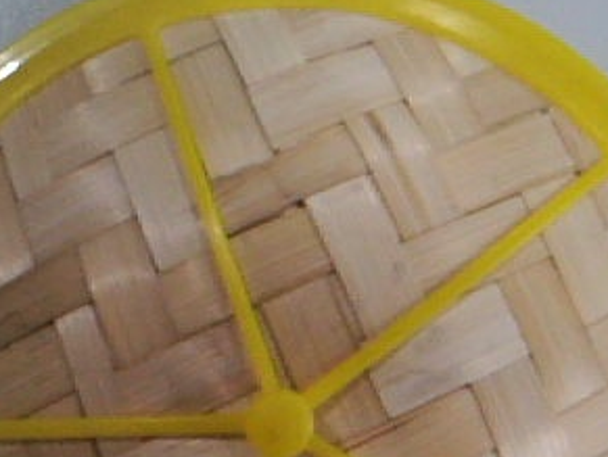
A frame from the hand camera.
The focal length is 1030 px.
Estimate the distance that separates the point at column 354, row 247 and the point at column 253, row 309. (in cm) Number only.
2.6
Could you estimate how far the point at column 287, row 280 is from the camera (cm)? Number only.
21.9
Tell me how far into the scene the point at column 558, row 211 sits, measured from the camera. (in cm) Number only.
23.2
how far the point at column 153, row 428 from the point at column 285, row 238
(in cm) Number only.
4.9
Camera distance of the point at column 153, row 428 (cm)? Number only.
21.3
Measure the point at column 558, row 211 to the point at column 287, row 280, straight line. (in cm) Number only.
6.4
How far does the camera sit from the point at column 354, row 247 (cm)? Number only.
22.2
